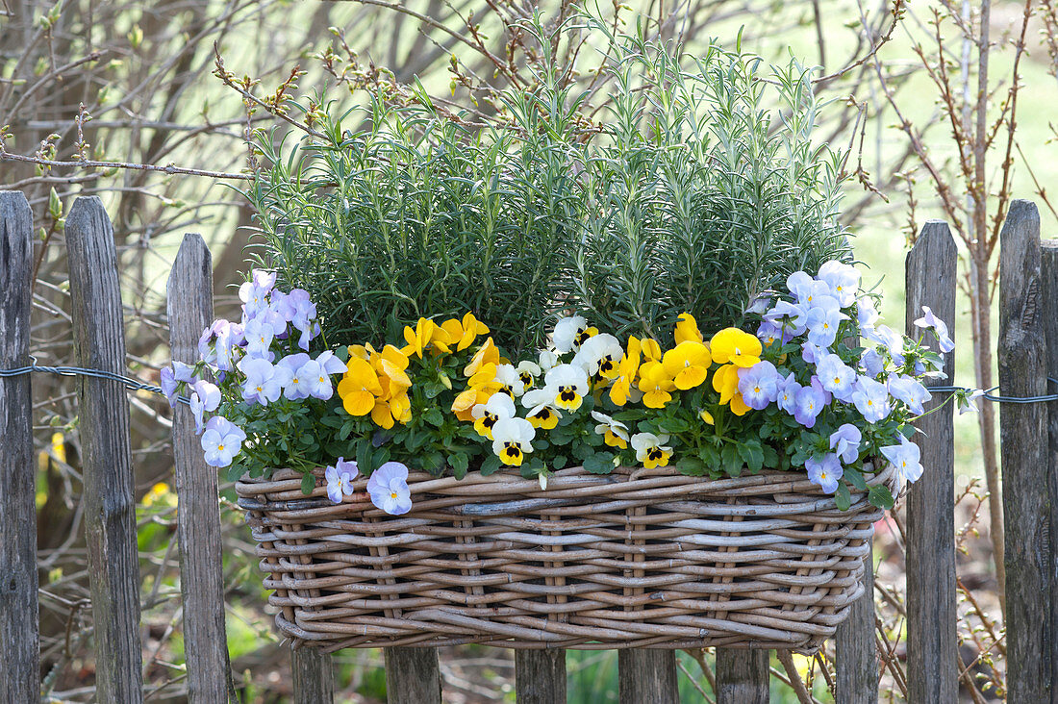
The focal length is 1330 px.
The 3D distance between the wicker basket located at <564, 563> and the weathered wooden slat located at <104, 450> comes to 479 millimeters.
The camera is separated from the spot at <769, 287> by 1185 millimeters.
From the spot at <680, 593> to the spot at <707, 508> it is 82 millimeters.
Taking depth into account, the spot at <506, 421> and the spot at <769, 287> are 269 millimeters apart.
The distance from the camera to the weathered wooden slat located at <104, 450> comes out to 1314 millimeters.
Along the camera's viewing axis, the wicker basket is 1185 millimeters out.
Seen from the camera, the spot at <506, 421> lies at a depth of 1123 millimeters.
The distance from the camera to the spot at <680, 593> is 1169 millimeters.
